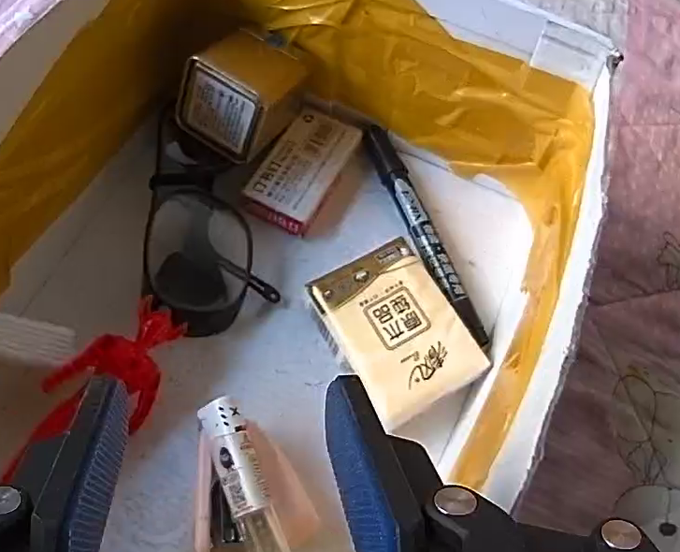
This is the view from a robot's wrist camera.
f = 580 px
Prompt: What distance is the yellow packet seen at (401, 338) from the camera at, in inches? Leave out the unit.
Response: 9.8

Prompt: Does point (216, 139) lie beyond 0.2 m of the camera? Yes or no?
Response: yes

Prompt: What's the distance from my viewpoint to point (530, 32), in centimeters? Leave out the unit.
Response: 22.3

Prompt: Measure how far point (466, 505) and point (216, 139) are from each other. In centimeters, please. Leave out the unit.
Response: 24.0

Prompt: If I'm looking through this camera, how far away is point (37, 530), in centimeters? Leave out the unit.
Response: 6.7

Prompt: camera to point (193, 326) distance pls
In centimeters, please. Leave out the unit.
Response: 26.2

